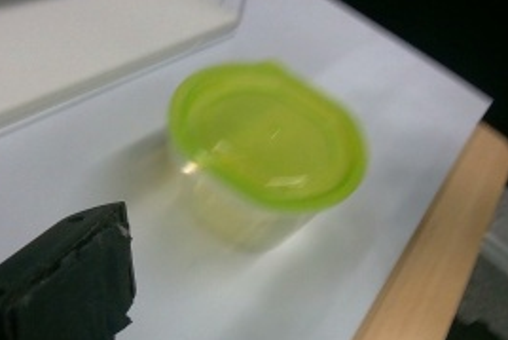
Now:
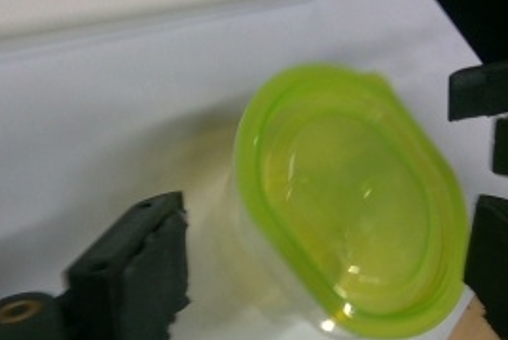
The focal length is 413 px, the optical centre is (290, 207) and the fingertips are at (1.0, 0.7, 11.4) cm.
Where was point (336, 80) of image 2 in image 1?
[233, 73]
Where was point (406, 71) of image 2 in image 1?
[325, 68]
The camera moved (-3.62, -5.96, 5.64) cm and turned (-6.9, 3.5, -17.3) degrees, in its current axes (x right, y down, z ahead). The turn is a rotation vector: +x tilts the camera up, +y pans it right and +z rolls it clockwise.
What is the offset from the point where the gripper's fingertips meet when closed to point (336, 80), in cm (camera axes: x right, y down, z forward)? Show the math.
Same point in image 1: (233, 73)
Lens distortion: small
Without the rotation = (233, 73) rotated by (6.9, -3.5, 17.3) degrees = (257, -1)
Disparity in y = -1 − 80 = -81 px
Pixels from centre = -1 − 207 = -208 px
Depth = (focal length × move down − pixels from centre × move ahead) / disparity = (413 × (-5.96) − (-208) × 5.64) / (-81) = (-2461.48 − (-1173.12)) / (-81) = -1288.36 / (-81) = 15.9 cm
Right of the camera = (x − centre x) × depth / focal length = (336 − 290) × 15.9 / 413 = 1.8 cm
Down from the camera = (y − centre y) × depth / focal length = (80 − 207) × 15.9 / 413 = -4.9 cm
Offset = (right, down, depth) − fingertips = (1.8, -4.9, 15.9) − (1.0, 0.7, 11.4) = (0.8, -5.6, 4.5) cm
Would closing now pinch that exact spot? no
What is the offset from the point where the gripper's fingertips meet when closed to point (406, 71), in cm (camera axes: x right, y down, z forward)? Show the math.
Same point in image 1: (325, 68)
Lens distortion: small
Without the rotation = (325, 68) rotated by (6.9, -3.5, 17.3) degrees = (350, 26)
Disparity in x = 350 − 406 = -56 px
Pixels from centre = 350 − 290 = 60 px
Depth = (focal length × move right − pixels from centre × move ahead) / disparity = (413 × (-3.62) − 60 × 5.64) / (-56) = (-1495.06 − 338.4) / (-56) = -1833.46 / (-56) = 32.7 cm
Right of the camera = (x − centre x) × depth / focal length = (406 − 290) × 32.7 / 413 = 9.2 cm
Down from the camera = (y − centre y) × depth / focal length = (71 − 207) × 32.7 / 413 = -10.8 cm
Offset = (right, down, depth) − fingertips = (9.2, -10.8, 32.7) − (1.0, 0.7, 11.4) = (8.2, -11.5, 21.3) cm
Would closing now pinch that exact spot? no
